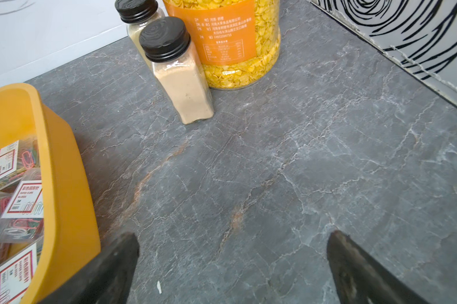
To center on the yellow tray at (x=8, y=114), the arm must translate left.
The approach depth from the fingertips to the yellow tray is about 150 millimeters.
